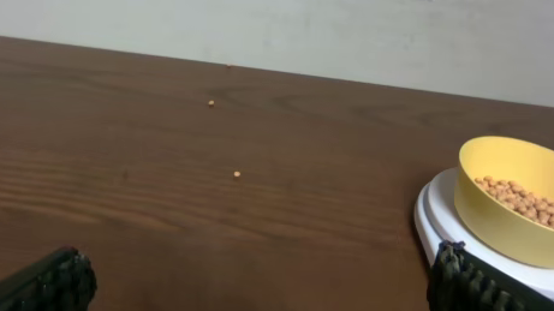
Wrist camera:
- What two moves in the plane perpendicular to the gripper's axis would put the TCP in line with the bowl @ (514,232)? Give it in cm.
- right 17.2 centimeters and down 10.6 centimeters
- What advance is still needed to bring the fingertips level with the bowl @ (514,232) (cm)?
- 13.9 centimeters
